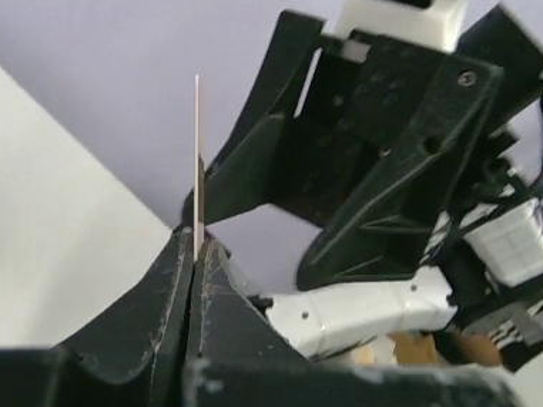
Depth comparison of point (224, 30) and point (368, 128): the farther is point (224, 30).
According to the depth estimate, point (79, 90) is 75.0 cm from the camera.
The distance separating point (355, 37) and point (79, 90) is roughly 56.6 cm.
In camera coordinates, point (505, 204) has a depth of 38.8 cm.
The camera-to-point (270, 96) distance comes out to 26.7 cm.
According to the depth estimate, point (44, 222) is 60.6 cm from the camera.
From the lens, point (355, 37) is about 28.1 cm away.
